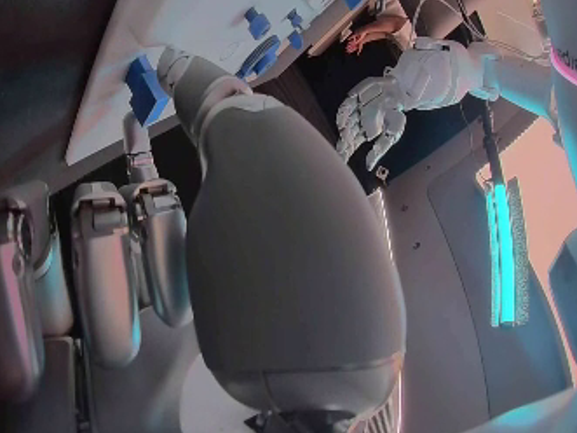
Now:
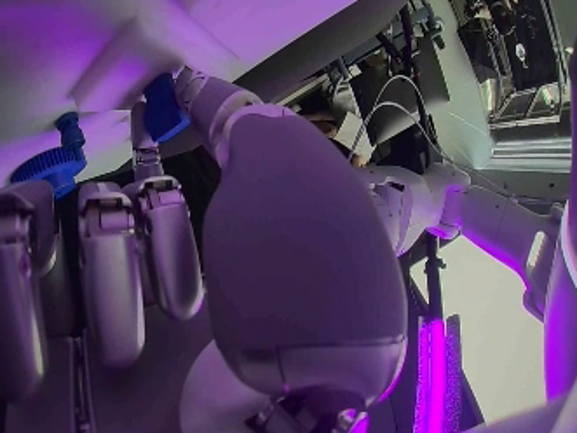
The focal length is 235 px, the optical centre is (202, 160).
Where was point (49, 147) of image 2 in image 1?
[272, 33]
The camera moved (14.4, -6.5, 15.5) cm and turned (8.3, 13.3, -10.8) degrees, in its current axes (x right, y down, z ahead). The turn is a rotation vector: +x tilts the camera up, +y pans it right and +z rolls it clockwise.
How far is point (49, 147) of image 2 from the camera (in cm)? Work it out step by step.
In image 1: (272, 33)
Lens distortion: too large to triangulate
Estimated depth ≈ 14.1 cm
